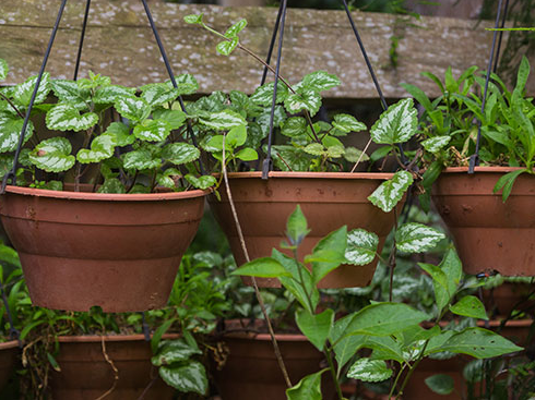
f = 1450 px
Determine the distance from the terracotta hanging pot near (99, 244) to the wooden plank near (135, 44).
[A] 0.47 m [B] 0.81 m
A

